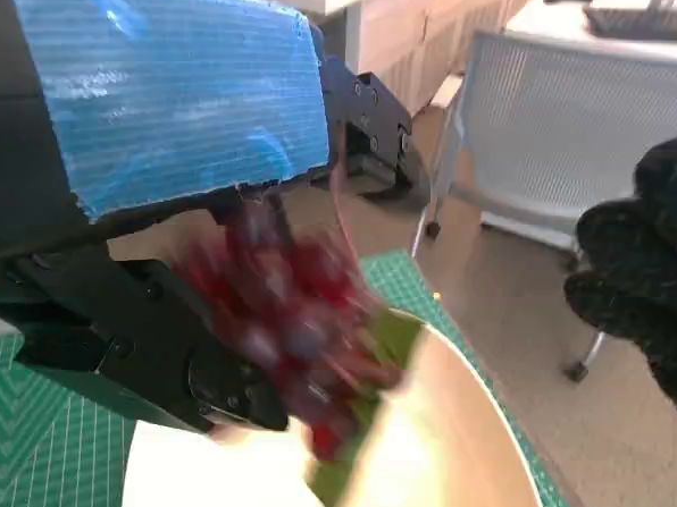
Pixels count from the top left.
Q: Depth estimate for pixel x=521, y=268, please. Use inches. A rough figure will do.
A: 60 inches
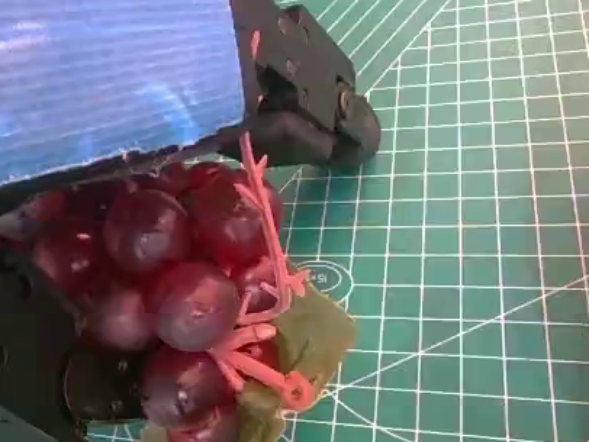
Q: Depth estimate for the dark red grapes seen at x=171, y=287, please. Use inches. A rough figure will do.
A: 4 inches
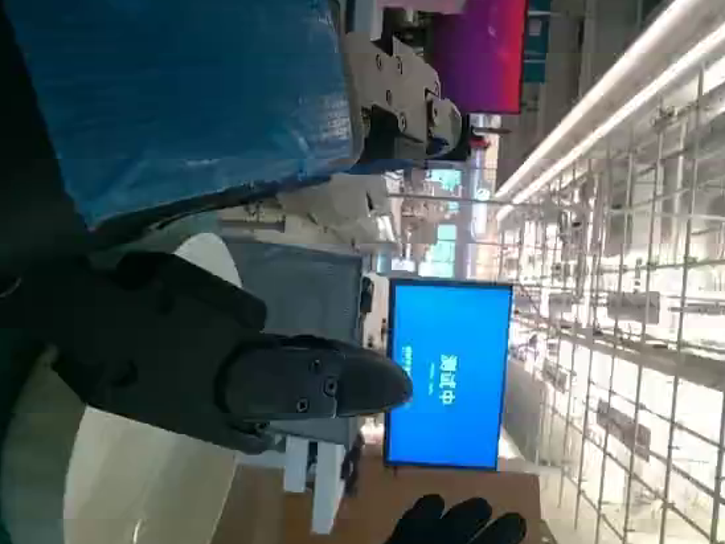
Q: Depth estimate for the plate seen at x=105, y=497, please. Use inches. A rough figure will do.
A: 13 inches
